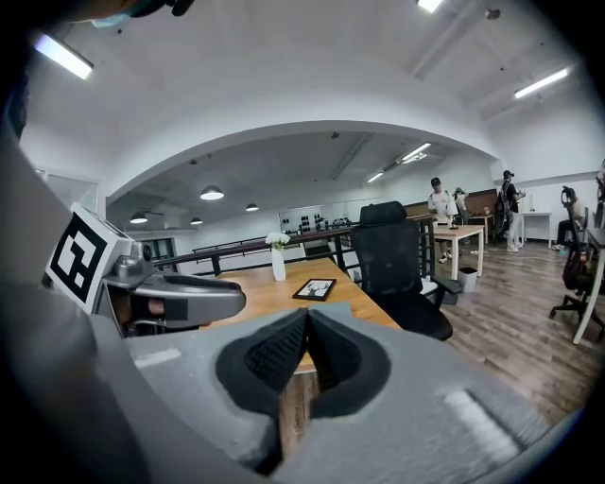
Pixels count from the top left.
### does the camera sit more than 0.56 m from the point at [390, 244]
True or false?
True

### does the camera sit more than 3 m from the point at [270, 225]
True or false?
True

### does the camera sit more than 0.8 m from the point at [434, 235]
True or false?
True

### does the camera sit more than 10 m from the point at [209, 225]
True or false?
False

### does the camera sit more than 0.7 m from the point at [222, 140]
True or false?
True

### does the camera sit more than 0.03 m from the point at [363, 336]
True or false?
True

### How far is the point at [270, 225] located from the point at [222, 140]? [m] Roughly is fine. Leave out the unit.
5.2

